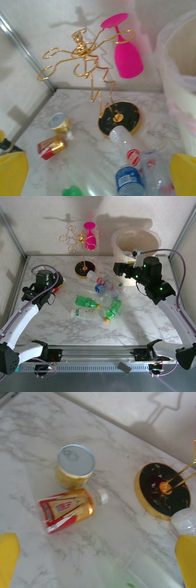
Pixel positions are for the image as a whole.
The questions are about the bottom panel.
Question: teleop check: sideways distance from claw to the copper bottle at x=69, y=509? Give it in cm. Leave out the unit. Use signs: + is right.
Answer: -4.8

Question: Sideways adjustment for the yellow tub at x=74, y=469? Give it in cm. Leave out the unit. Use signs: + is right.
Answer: -4.4

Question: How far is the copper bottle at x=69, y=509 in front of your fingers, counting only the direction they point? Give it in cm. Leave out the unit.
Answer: 15.6

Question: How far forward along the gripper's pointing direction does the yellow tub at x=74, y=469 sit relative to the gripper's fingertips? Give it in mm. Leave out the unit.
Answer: 219

